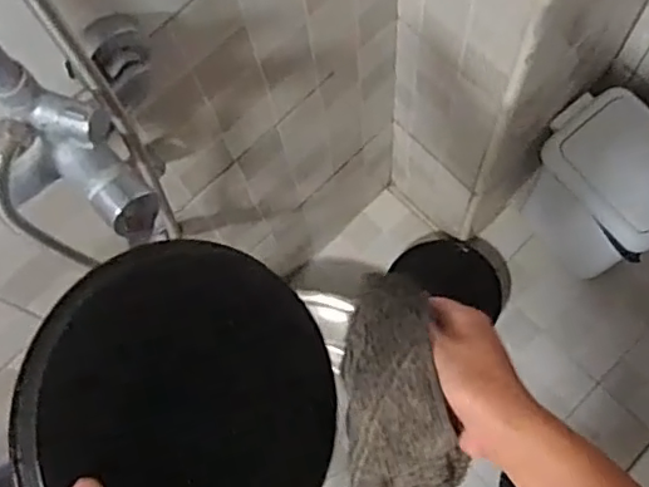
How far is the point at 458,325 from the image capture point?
510 millimetres

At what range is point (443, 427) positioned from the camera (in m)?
0.48

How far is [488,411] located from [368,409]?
0.09m

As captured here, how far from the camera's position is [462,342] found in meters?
0.50

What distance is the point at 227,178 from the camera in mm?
960

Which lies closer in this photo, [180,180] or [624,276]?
[180,180]

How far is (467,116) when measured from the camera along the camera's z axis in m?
1.00

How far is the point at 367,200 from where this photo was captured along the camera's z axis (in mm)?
1455

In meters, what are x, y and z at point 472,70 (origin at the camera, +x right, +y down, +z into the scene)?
(0.189, -0.218, 0.909)

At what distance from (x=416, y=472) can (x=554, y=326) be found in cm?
103.9

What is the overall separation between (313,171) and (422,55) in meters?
0.26

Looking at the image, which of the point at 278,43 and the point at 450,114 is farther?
the point at 450,114

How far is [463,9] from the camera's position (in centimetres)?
83.3

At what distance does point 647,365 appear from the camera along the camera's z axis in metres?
1.41

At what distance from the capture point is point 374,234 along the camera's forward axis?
1.48m

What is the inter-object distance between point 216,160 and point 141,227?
0.986ft

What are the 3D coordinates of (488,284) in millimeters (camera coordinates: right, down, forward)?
(338, 84, 1451)

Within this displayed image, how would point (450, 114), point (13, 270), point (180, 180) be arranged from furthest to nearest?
point (450, 114) > point (180, 180) > point (13, 270)

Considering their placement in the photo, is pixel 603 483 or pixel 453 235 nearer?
pixel 603 483

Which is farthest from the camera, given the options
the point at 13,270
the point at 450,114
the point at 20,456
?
the point at 450,114

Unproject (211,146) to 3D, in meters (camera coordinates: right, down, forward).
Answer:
(-0.132, -0.114, 0.864)

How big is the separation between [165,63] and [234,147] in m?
0.22

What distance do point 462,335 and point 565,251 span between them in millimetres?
1008
